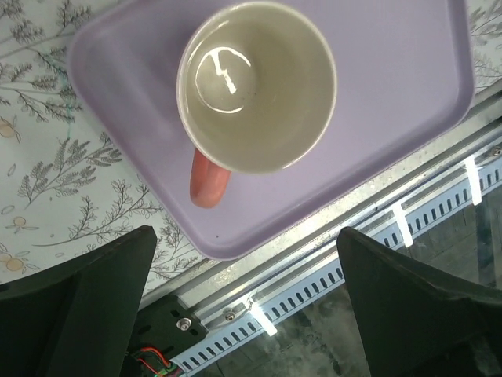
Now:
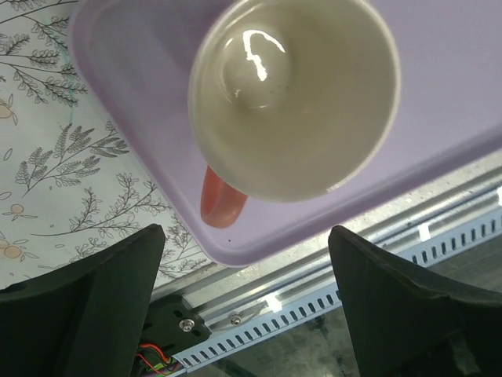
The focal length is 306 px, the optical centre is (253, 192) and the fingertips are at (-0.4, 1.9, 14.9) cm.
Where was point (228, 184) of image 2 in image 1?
[213, 163]
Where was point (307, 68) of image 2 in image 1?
[270, 76]
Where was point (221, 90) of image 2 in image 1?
[199, 100]
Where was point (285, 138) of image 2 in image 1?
[257, 132]
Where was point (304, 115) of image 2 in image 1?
[271, 112]
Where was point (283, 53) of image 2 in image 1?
[249, 65]
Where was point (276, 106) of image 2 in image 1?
[247, 109]
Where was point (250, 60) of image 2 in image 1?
[220, 74]
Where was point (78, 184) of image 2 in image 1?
[76, 193]
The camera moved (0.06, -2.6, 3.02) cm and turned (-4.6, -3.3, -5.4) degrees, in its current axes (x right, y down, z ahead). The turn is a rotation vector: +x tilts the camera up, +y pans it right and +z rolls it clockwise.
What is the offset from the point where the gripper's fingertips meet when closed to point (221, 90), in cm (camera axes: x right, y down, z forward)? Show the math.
Match in image 1: (199, 100)
Lens distortion: small
Without the rotation = (199, 100) rotated by (4.6, 3.3, 5.4) degrees = (226, 69)
Parallax in y = 69 - 90 = -21 px
Pixels from centre = 69 - 192 = -123 px
Depth = (focal length * move down - pixels from centre * move ahead) / parallax = (306 * (-2.6) - (-123) * 3.02) / (-21) = (-795.6 - (-371.46)) / (-21) = -424.14 / (-21) = 20.2 cm
Right of the camera = (x - centre x) * depth / focal length = (221 - 253) * 20.2 / 306 = -2.1 cm
Down from the camera = (y - centre y) * depth / focal length = (90 - 192) * 20.2 / 306 = -6.7 cm
Offset = (right, down, depth) - fingertips = (-2.1, -6.7, 20.2) - (-0.4, 1.9, 14.9) = (-1.7, -8.6, 5.3) cm
Would closing now pinch that exact spot? no
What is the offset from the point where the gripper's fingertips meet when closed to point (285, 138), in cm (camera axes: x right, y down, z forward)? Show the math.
Match in image 1: (257, 132)
Lens distortion: small
Without the rotation = (257, 132) rotated by (4.6, 3.3, 5.4) degrees = (282, 107)
Parallax in y = 107 - 138 = -31 px
Pixels from centre = 107 - 192 = -85 px
Depth = (focal length * move down - pixels from centre * move ahead) / parallax = (306 * (-2.6) - (-85) * 3.02) / (-31) = (-795.6 - (-256.7)) / (-31) = -538.9 / (-31) = 17.4 cm
Right of the camera = (x - centre x) * depth / focal length = (285 - 253) * 17.4 / 306 = 1.8 cm
Down from the camera = (y - centre y) * depth / focal length = (138 - 192) * 17.4 / 306 = -3.1 cm
Offset = (right, down, depth) - fingertips = (1.8, -3.1, 17.4) - (-0.4, 1.9, 14.9) = (2.2, -5.0, 2.5) cm
Would closing now pinch that exact spot? no
